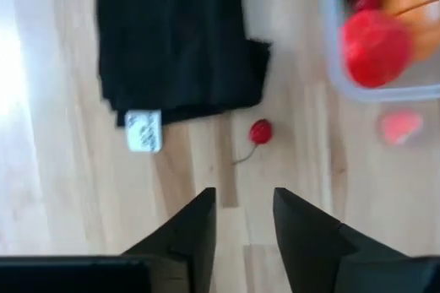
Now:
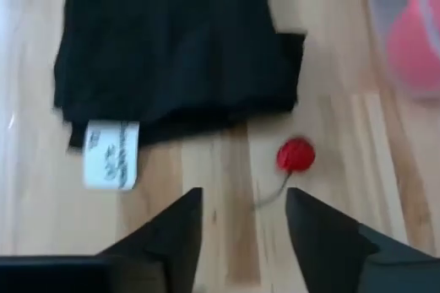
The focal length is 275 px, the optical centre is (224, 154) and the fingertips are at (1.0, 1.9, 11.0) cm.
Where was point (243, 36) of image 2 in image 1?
[224, 47]
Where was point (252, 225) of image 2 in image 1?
[234, 173]
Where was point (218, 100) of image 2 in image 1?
[209, 99]
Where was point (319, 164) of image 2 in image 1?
[277, 136]
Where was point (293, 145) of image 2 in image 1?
[259, 127]
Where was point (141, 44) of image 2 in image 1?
[154, 52]
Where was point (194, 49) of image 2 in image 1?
[191, 57]
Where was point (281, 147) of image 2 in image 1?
[253, 126]
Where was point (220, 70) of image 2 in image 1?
[210, 75]
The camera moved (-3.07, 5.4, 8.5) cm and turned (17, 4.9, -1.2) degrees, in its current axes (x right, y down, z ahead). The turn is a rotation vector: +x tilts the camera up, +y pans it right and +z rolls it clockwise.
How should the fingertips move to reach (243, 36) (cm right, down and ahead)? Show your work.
In image 1: (224, 47)
Lens distortion: small
Without the rotation = (224, 47) rotated by (-17, -4.9, 1.2) degrees = (202, 133)
Disparity in y = 133 − 36 = 97 px
Pixels from centre = 133 − 154 = -21 px
Depth = (focal length × move down − pixels from centre × move ahead) ÷ disparity = (275 × 5.4 − (-21) × 8.5) ÷ 97 = (1485 − (-178.5)) ÷ 97 = 1663.5 ÷ 97 = 17.1 cm
Right of the camera = (x − centre x) × depth ÷ focal length = (243 − 224) × 17.1 ÷ 275 = 1.2 cm
Down from the camera = (y − centre y) × depth ÷ focal length = (36 − 154) × 17.1 ÷ 275 = -7.3 cm
Offset = (right, down, depth) − fingertips = (1.2, -7.3, 17.1) − (1.0, 1.9, 11.0) = (0.2, -9.2, 6.1) cm
Between the fingers? no
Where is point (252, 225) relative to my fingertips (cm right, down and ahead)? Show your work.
In image 1: (234, 173)
Lens distortion: small
Without the rotation = (234, 173) rotated by (-17, -4.9, 1.2) degrees = (209, 259)
Disparity in x = 209 − 252 = -43 px
Pixels from centre = 209 − 224 = -15 px
Depth = (focal length × move right − pixels from centre × move ahead) ÷ disparity = (275 × (-3.07) − (-15) × 8.5) ÷ (-43) = (-844.25 − (-127.5)) ÷ (-43) = -716.75 ÷ (-43) = 16.7 cm
Right of the camera = (x − centre x) × depth ÷ focal length = (252 − 224) × 16.7 ÷ 275 = 1.7 cm
Down from the camera = (y − centre y) × depth ÷ focal length = (225 − 154) × 16.7 ÷ 275 = 4.3 cm
Offset = (right, down, depth) − fingertips = (1.7, 4.3, 16.7) − (1.0, 1.9, 11.0) = (0.7, 2.4, 5.7) cm
Between the fingers? no
